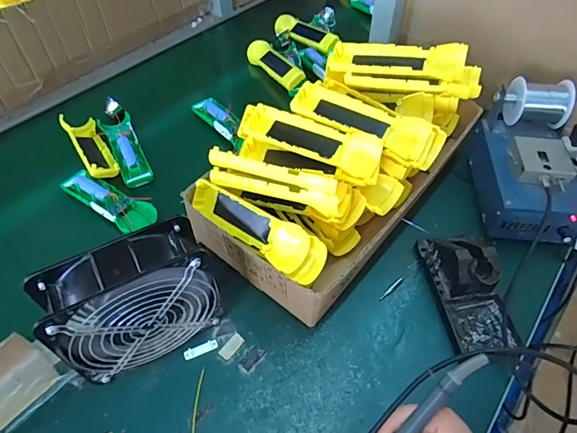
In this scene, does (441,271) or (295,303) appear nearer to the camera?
(295,303)

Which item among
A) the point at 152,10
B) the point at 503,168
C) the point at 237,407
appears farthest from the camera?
the point at 152,10

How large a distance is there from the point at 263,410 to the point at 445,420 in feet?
0.603

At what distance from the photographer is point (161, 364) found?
1.473 feet

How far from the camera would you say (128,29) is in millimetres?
857

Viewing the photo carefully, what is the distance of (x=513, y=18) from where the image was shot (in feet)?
2.035

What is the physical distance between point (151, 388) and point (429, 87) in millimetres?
469

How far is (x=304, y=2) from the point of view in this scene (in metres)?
1.332

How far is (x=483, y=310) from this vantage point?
481mm

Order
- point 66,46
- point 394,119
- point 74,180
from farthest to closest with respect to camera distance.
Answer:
point 66,46, point 74,180, point 394,119

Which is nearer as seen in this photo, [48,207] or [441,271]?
[441,271]

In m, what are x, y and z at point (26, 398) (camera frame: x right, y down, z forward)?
(-0.272, 0.190, 0.429)

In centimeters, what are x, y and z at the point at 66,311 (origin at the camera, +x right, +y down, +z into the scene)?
(-18.1, 7.8, 33.7)

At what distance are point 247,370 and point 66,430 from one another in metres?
0.185

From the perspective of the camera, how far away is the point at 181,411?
1.375 ft

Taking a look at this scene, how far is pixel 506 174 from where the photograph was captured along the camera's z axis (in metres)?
0.540

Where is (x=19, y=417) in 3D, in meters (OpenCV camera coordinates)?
(-0.271, 0.203, 0.417)

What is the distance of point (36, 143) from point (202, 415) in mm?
611

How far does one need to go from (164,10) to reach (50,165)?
42.7 centimetres

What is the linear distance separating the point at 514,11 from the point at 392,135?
336 millimetres

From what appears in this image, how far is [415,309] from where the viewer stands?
0.489m

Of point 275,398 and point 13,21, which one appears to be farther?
point 13,21

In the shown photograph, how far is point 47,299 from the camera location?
359 millimetres
